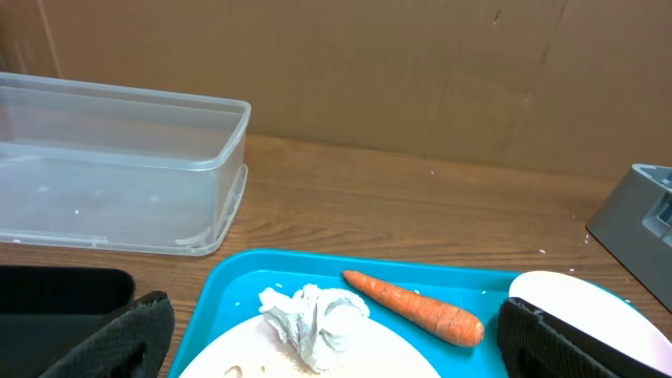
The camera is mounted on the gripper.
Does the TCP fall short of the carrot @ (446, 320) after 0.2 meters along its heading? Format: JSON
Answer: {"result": false}
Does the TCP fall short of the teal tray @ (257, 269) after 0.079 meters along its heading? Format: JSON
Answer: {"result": true}
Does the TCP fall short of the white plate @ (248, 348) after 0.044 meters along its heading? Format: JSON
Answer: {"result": true}
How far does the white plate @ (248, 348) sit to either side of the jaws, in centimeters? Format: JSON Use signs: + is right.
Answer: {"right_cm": -6.4}
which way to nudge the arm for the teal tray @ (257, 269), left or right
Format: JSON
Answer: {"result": "left"}
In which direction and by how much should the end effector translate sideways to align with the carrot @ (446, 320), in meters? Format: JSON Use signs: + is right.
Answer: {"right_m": 0.089}
